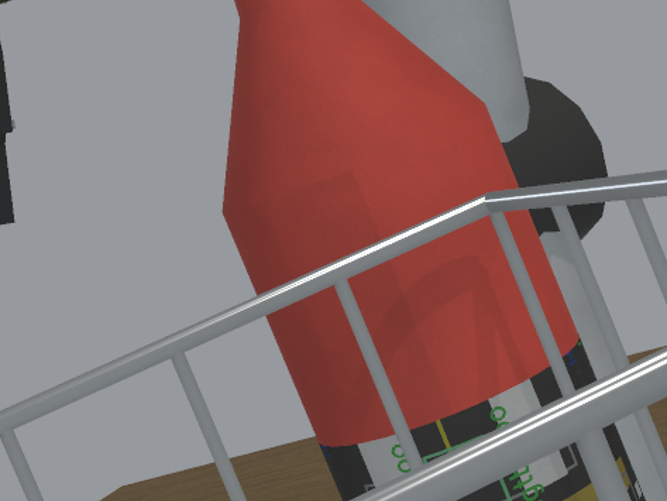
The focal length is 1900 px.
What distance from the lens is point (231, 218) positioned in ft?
1.883

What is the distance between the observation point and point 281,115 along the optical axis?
55.8 cm

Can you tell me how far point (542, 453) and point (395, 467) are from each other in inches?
12.38

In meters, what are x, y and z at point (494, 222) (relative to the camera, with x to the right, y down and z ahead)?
(0.046, -0.008, 0.541)

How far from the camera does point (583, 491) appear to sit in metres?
0.563

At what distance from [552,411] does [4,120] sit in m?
0.692

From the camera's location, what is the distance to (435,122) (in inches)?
21.82

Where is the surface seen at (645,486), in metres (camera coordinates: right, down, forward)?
(0.113, 0.086, 0.693)

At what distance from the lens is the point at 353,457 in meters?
0.570

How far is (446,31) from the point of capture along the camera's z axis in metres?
0.658

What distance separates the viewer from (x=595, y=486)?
9.93 inches

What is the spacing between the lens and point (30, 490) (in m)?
0.502

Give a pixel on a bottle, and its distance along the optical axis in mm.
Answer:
(430, 314), 550 mm
